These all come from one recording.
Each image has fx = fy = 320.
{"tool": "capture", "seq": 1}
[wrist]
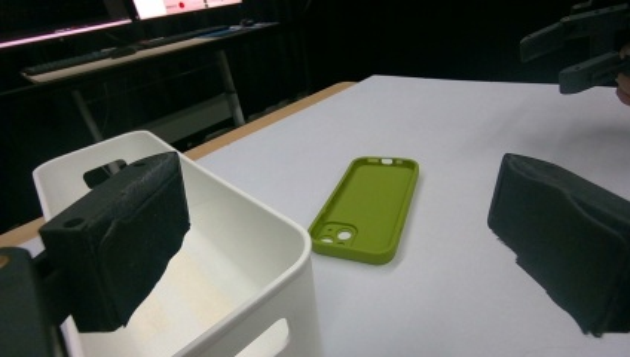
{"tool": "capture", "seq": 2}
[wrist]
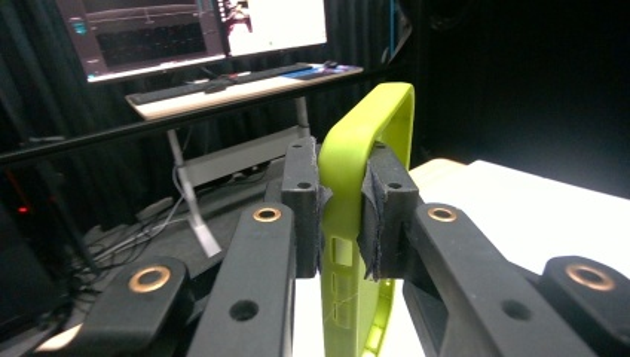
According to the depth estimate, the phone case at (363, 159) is 3.8 inches from the camera.
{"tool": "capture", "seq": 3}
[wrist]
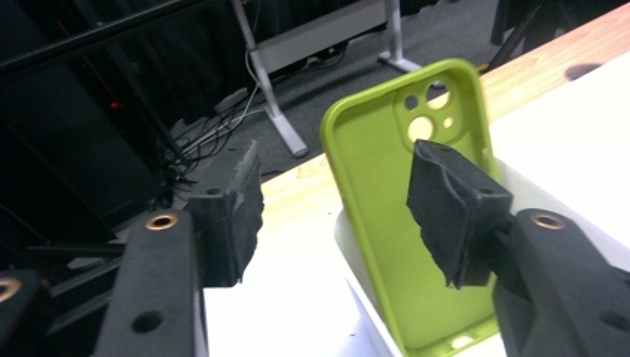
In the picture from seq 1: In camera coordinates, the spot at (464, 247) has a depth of 10.2 inches.
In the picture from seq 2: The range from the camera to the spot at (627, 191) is 39.7 inches.
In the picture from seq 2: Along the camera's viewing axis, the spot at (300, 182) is 3.4 inches out.
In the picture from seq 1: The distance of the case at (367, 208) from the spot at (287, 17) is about 100.1 inches.
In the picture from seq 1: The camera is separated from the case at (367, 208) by 12.5 inches.
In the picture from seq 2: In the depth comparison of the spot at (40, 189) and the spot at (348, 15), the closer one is the spot at (40, 189).
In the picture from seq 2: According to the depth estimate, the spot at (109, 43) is 52.6 inches from the camera.
